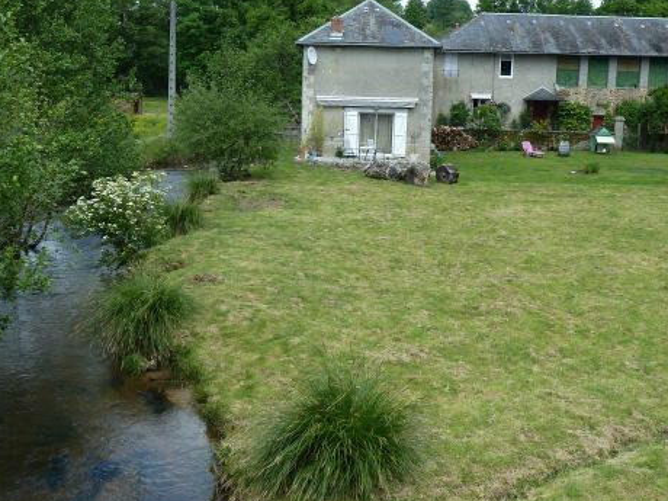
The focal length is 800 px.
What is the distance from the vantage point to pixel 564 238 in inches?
759

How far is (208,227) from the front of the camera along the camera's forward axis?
1981 centimetres

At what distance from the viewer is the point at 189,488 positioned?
8587mm

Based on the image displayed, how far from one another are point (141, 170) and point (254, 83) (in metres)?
20.4

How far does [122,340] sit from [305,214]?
33.6 feet

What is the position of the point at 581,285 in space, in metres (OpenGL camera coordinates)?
(4.61, -0.64, -15.10)

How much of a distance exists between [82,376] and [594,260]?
1085 cm

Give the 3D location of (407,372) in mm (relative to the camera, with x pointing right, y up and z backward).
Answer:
(974, -1627, -10726)

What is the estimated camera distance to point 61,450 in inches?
368

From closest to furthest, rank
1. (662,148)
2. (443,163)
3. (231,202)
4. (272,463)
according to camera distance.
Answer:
(272,463)
(231,202)
(443,163)
(662,148)

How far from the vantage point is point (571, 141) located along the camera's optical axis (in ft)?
138

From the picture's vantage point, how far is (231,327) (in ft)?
41.1

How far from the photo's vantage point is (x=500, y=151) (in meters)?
40.5

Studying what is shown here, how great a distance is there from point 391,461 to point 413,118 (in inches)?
1039

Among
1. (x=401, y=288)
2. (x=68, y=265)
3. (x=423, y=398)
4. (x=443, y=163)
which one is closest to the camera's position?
(x=423, y=398)

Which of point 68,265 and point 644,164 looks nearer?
point 68,265

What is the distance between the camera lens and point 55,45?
18293 mm

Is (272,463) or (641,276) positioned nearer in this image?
(272,463)

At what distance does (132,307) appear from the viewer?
41.2 ft

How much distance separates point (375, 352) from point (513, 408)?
7.86 feet

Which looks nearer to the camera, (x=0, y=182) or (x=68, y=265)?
(x=0, y=182)

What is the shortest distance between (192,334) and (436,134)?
30514 mm

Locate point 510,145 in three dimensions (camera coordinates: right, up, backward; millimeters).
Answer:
(9023, 5375, -41135)
